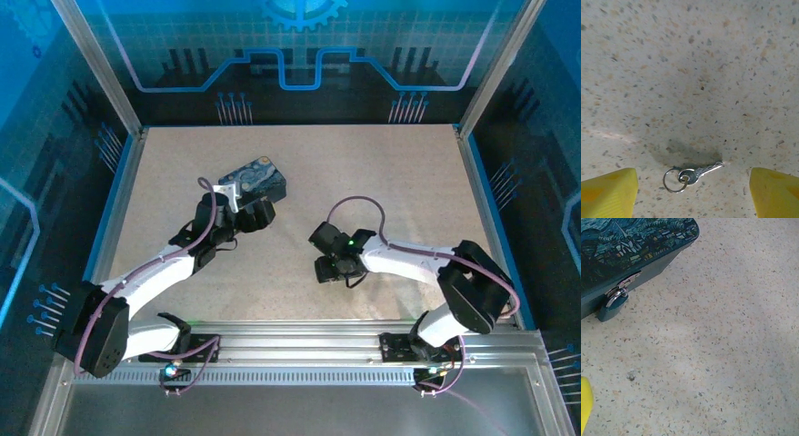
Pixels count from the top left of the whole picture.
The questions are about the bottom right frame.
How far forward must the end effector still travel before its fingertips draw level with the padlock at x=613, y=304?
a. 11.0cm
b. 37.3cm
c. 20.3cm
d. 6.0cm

a.

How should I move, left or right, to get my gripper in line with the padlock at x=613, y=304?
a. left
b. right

a.

